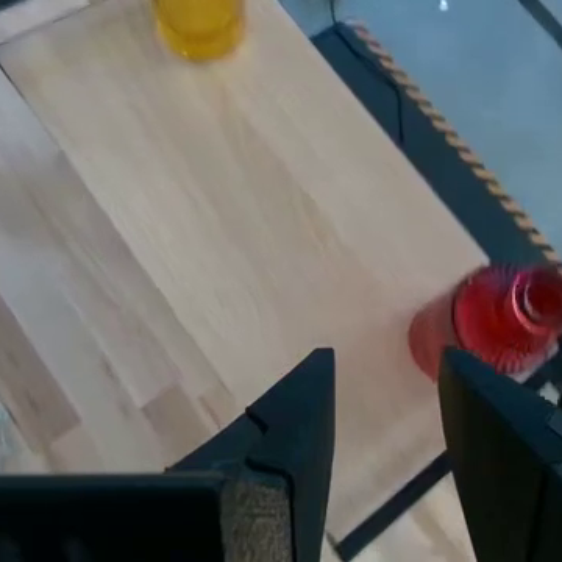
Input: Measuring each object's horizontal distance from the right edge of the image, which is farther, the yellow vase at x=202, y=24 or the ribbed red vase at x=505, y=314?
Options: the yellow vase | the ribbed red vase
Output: the yellow vase
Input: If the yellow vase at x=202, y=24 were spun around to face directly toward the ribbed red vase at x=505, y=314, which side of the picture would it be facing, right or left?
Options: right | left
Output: right
